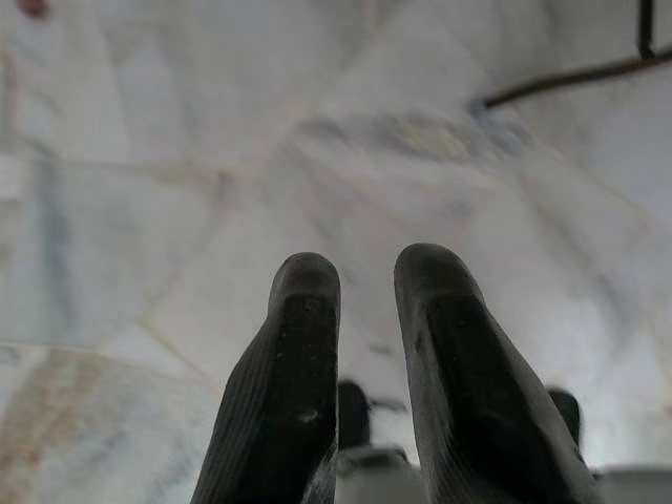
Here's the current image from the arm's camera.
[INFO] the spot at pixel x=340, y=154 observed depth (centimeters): 70.2
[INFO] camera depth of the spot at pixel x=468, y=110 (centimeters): 71.1
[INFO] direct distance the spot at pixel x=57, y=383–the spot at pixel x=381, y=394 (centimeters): 51.4
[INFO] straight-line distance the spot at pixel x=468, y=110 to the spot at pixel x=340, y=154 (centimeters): 23.0
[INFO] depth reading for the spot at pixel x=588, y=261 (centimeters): 66.5
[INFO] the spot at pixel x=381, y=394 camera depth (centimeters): 64.3
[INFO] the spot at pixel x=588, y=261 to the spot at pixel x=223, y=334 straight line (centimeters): 58.8
